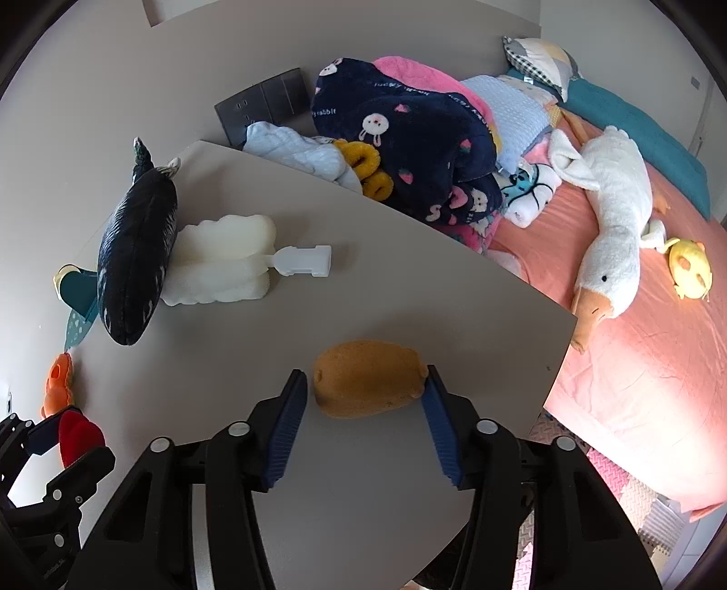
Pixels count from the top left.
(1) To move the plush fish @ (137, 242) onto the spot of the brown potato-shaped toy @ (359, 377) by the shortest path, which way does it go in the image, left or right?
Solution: right
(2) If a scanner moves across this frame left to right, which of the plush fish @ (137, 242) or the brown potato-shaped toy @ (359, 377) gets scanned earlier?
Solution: the plush fish
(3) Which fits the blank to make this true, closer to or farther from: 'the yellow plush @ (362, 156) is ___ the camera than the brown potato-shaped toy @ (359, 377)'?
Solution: farther from
